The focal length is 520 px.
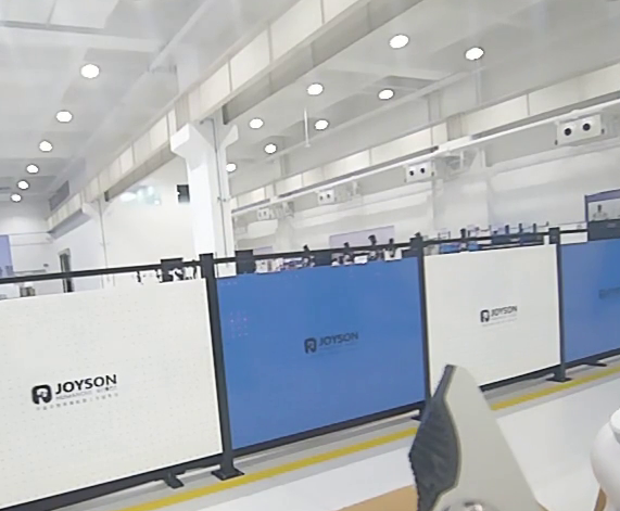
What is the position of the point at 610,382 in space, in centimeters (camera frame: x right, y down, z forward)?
(206.9, 89.7, 401.5)

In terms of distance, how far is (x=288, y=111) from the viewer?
8874mm

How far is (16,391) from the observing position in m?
2.01

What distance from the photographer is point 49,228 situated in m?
7.48

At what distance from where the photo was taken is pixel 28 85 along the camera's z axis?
705.3 cm

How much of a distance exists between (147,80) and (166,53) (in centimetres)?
63.0

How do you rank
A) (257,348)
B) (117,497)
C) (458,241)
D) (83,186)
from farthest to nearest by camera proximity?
(83,186) → (458,241) → (257,348) → (117,497)

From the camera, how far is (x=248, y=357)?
270.1 centimetres

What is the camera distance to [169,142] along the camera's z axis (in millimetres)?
8009

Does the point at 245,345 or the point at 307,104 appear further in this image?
the point at 307,104

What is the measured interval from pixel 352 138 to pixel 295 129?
0.91m

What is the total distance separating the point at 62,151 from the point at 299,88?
3.80 meters

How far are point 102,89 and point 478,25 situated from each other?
17.415ft

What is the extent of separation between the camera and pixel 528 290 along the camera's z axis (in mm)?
3909

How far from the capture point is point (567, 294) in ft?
13.59

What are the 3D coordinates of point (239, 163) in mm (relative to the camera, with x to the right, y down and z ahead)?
(-1144, -1521, 8847)

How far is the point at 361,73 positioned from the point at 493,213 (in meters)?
2.85

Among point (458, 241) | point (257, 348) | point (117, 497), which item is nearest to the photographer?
point (117, 497)

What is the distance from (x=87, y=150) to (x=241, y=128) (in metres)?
2.51

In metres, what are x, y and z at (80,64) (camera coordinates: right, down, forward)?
(-3.108, -2.692, 7.076)

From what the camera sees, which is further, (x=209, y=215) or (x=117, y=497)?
(x=209, y=215)

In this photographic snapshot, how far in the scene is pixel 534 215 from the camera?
8048mm

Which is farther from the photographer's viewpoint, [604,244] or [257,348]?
[604,244]
